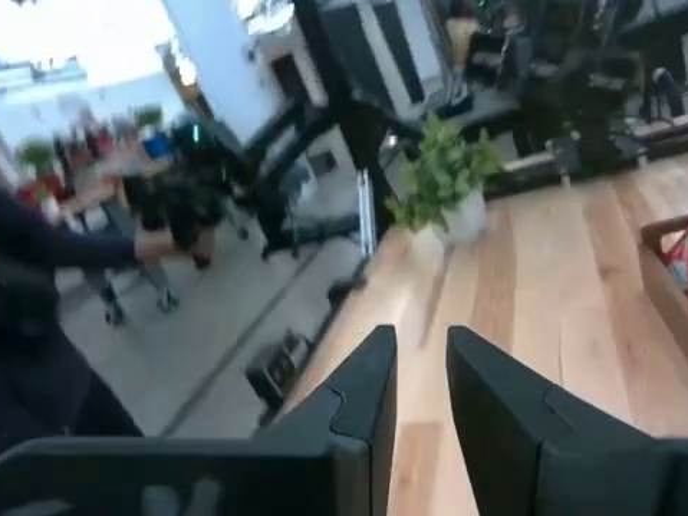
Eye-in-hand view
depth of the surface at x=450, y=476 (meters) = 0.332
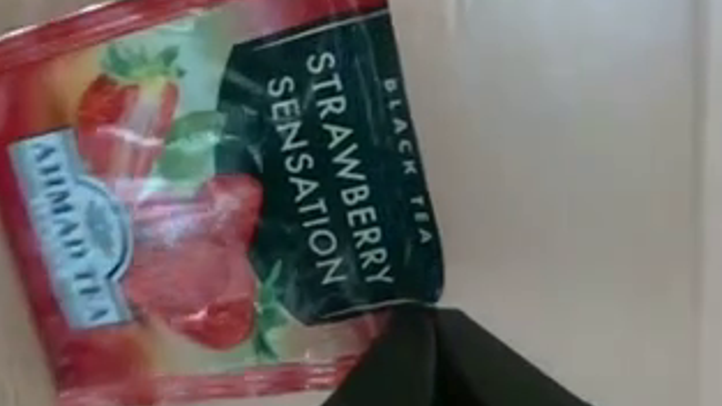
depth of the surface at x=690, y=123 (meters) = 0.127
